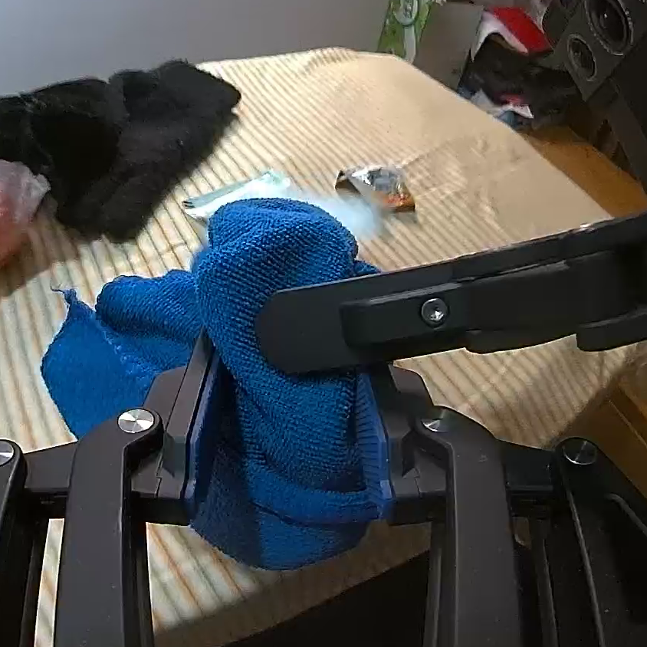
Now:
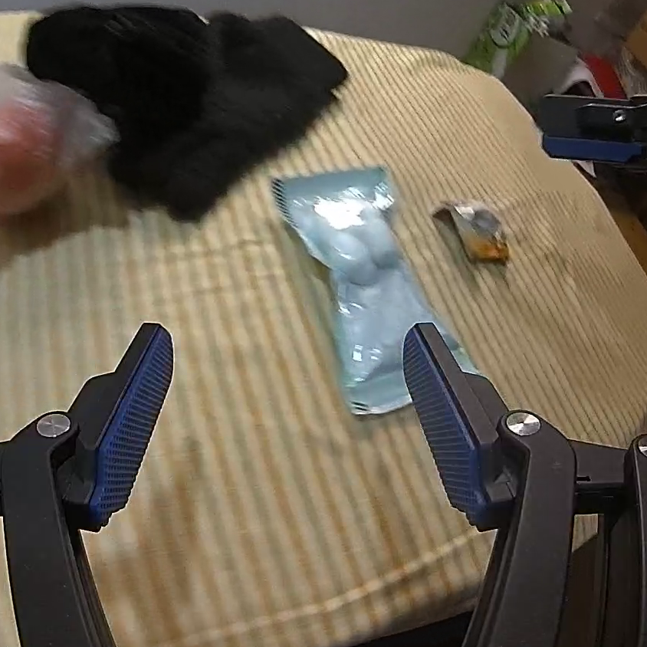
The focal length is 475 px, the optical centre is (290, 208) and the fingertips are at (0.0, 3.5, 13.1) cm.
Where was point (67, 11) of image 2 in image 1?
out of view
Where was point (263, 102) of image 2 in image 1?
[167, 135]
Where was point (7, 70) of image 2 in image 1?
out of view
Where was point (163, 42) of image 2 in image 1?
[71, 110]
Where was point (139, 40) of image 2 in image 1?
[51, 113]
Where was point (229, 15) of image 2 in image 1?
[128, 72]
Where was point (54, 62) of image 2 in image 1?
out of view
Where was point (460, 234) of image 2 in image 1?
[362, 195]
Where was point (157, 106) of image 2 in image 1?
[78, 159]
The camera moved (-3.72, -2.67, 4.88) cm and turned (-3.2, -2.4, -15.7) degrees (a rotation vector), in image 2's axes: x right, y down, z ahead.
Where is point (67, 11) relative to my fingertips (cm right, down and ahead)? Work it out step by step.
Same point in image 1: out of view, so can't triangulate
Estimated depth ≈ 17.3 cm
Right of the camera ≈ -9.5 cm
Down from the camera ≈ -8.4 cm
Offset = (right, down, depth) - fingertips = (-9.5, -8.4, 17.3) - (0.0, 3.5, 13.1) = (-9.5, -11.9, 4.2) cm
Between the fingers? no
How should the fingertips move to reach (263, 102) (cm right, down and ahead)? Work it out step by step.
Same point in image 1: (167, 135)
Lens distortion: too large to triangulate
Estimated depth ≈ 27.7 cm
Right of the camera = (x - centre x) × depth / focal length = (263 - 290) × 27.7 / 475 = -1.6 cm
Down from the camera = (y - centre y) × depth / focal length = (102 - 208) × 27.7 / 475 = -6.2 cm
Offset = (right, down, depth) - fingertips = (-1.6, -6.2, 27.7) - (0.0, 3.5, 13.1) = (-1.6, -9.7, 14.6) cm
Between the fingers? no
